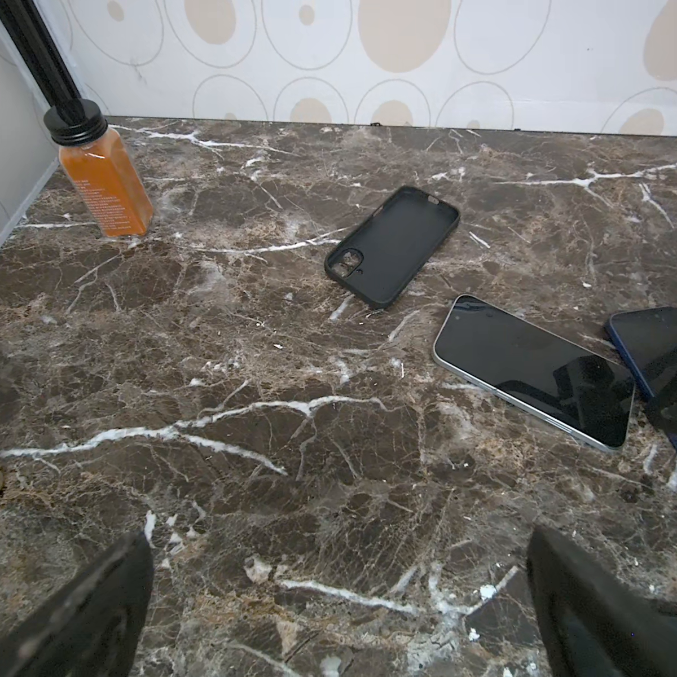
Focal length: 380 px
Question: Which half of the frame is the worse place to drop a tool that must not touch the dark phone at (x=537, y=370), left or right?
Answer: Right

Question: To centre the dark phone, which direction would be counterproductive to pan, right or left?
Answer: Left

